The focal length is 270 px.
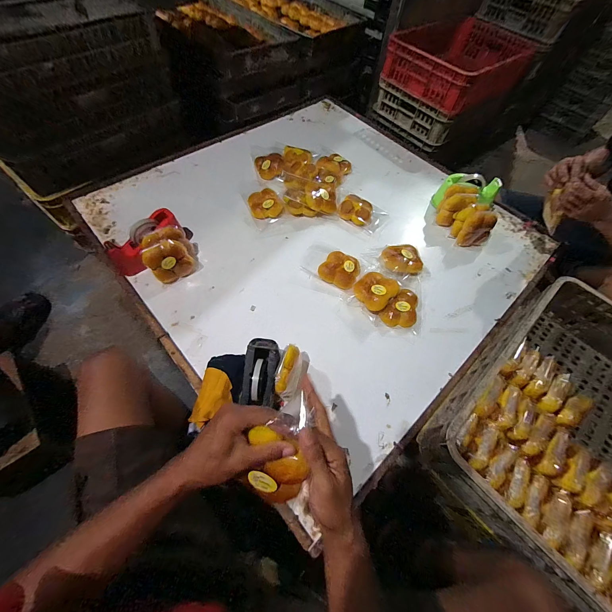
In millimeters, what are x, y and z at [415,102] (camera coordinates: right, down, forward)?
(474, -883, 1185)

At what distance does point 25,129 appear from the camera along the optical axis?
2.621 ft

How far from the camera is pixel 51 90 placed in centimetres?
78.1

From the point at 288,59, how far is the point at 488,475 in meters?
1.461

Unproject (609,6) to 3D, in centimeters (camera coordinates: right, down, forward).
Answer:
(156.9, -155.0, 141.2)

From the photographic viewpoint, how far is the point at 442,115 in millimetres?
1134

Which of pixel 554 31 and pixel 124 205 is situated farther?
pixel 554 31

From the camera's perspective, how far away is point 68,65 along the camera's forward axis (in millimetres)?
767

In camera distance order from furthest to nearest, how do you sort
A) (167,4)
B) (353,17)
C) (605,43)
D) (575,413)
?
(605,43), (353,17), (167,4), (575,413)

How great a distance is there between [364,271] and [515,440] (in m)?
0.516

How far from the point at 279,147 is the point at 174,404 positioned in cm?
95.9

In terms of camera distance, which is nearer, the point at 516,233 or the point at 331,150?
the point at 516,233

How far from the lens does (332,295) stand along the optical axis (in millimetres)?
764

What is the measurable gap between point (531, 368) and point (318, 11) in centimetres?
174.0

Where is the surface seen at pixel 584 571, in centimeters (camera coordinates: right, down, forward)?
(44.3, 42.3, 43.4)

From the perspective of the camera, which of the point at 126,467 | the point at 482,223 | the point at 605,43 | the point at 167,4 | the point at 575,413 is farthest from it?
the point at 605,43

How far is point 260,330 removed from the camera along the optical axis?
726 mm

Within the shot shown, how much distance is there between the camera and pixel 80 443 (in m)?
0.430

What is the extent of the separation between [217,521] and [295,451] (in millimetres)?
312

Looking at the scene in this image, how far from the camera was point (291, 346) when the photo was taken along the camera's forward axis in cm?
59.6

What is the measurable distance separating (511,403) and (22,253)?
1666mm

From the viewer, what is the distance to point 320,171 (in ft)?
3.122

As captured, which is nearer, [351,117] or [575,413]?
[575,413]
